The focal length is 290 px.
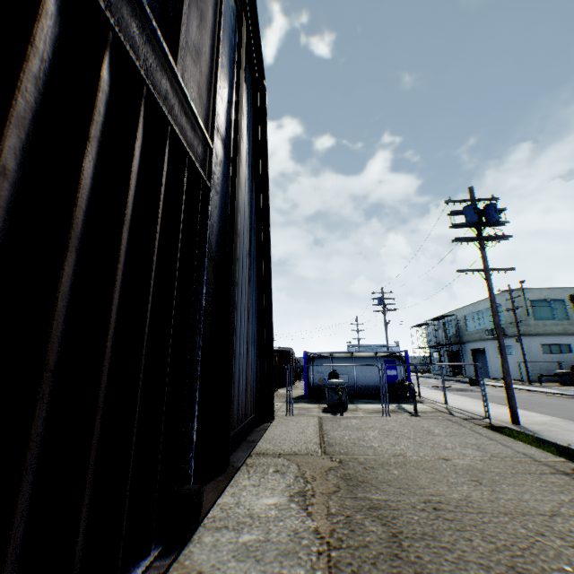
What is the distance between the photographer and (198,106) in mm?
4152

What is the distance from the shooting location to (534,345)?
99.8 ft

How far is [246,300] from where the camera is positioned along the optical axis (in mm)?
7492

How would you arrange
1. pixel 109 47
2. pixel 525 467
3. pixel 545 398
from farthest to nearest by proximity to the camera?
pixel 545 398
pixel 525 467
pixel 109 47

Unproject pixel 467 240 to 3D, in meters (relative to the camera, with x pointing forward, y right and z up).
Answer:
(12.63, 7.95, 2.03)

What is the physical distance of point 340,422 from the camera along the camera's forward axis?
8.68 meters

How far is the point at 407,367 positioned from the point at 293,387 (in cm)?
1234

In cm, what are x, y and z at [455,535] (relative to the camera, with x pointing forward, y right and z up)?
(302, 177, -262)

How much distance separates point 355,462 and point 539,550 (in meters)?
2.83

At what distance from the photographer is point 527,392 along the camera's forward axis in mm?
23078

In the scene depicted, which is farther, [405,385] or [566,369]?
[566,369]

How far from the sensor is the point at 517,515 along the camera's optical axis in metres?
3.41

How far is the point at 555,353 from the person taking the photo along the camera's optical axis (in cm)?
3017

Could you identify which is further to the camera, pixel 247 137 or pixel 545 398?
pixel 545 398

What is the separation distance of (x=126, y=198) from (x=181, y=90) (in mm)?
2036

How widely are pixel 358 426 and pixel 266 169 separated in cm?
851

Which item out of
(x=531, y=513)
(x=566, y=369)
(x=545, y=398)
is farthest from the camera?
(x=566, y=369)

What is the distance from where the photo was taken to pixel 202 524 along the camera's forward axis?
3279mm

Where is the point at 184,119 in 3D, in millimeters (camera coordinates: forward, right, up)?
(3652, -1307, 2129)

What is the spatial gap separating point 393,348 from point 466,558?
66.9 m

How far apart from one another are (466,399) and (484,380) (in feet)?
69.4

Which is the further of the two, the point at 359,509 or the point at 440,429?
the point at 440,429

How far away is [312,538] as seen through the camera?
9.82 feet
